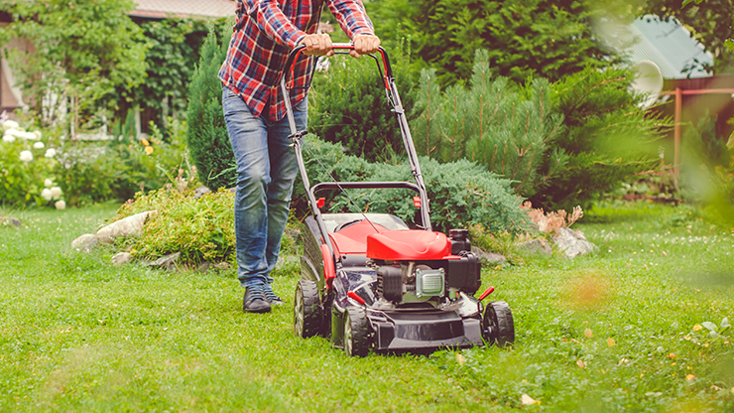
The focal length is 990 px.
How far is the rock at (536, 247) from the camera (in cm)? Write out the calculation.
Endpoints: (514, 245), (552, 247)
Real size ≈ 25.4 cm
Size in the image = √((552 - 514)² + (247 - 245)²) = 38 px
Distance = focal length · real size / size in the image = 990 · 25.4 / 38 = 661.7 cm
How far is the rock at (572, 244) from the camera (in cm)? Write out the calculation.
Endpoints: (556, 245), (596, 245)
Real size ≈ 28.1 cm
Size in the image = 596 - 556 = 40 px
Distance = focal length · real size / size in the image = 990 · 28.1 / 40 = 695.5 cm
